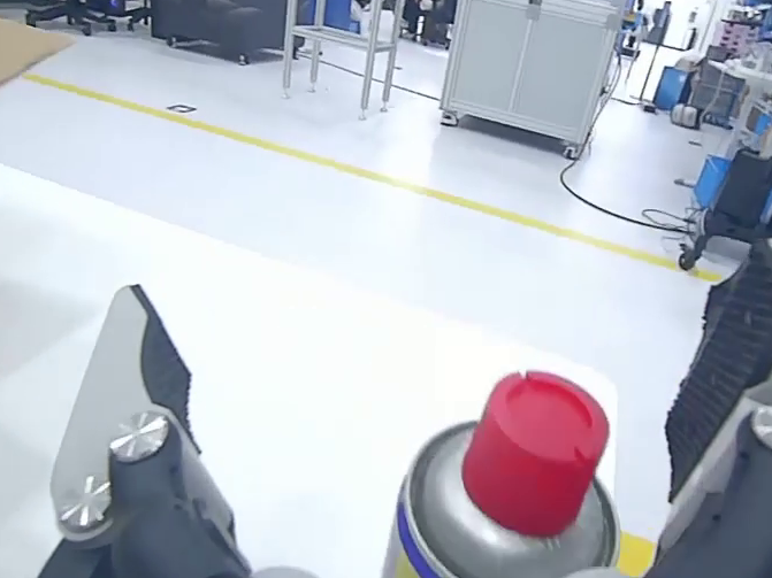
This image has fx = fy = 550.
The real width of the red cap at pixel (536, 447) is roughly 33 millimetres.
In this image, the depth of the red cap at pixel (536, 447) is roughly 136 millimetres.
